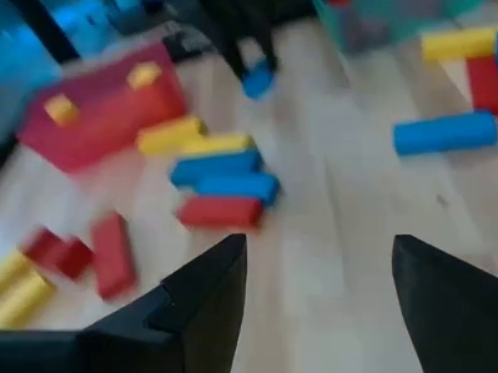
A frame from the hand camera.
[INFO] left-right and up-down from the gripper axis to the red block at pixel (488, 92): Right 6.0 inches, then up 0.5 inches.
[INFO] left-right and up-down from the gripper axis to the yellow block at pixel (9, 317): Left 9.4 inches, then down 6.4 inches.
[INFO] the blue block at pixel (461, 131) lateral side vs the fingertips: Right.
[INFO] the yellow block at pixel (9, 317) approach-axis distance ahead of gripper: 6.9 inches.
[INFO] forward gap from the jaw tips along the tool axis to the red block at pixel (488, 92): 9.2 inches.
